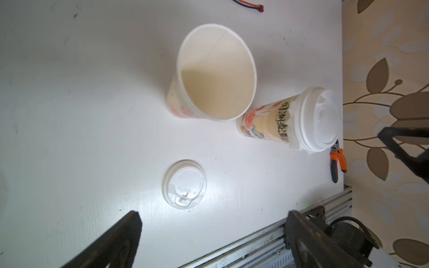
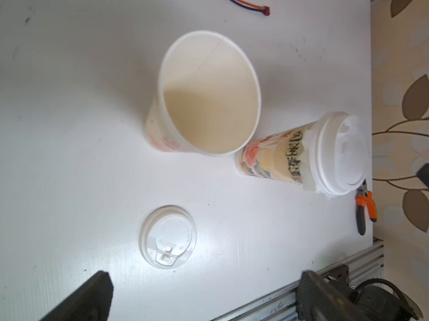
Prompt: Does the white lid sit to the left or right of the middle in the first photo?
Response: right

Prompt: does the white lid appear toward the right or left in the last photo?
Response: right

